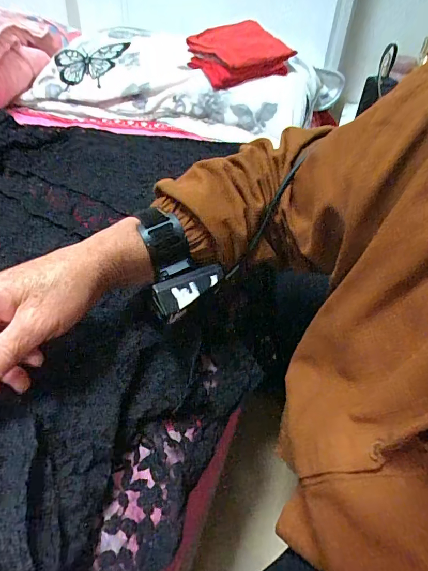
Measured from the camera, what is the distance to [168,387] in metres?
0.347

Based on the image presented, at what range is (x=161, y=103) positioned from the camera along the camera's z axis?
748mm

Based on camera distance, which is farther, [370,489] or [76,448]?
[76,448]

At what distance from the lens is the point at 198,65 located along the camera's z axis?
2.523 feet

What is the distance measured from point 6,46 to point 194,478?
903 millimetres

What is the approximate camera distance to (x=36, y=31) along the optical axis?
36.67 inches

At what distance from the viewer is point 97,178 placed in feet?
1.992

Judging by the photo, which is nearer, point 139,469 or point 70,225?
point 139,469

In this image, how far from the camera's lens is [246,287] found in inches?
15.11

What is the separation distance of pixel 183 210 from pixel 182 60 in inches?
23.20

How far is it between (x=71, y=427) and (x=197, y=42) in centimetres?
73.9

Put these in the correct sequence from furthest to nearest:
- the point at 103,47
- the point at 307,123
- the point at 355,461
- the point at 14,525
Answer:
the point at 103,47, the point at 307,123, the point at 355,461, the point at 14,525

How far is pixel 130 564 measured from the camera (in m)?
0.264

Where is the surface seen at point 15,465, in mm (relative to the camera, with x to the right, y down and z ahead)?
(-136, 123, 251)

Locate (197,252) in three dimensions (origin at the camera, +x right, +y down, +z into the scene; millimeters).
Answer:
(-15, -30, 330)

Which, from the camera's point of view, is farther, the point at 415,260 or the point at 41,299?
the point at 41,299

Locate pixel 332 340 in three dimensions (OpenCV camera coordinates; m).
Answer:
(0.098, 0.045, 0.304)

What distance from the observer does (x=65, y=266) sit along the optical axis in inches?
10.93

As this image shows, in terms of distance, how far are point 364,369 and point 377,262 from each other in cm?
7.9

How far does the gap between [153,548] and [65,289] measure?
20.6cm

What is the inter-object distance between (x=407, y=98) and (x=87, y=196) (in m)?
0.446

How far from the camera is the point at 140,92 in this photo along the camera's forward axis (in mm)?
767

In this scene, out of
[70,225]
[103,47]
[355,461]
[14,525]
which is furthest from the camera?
[103,47]
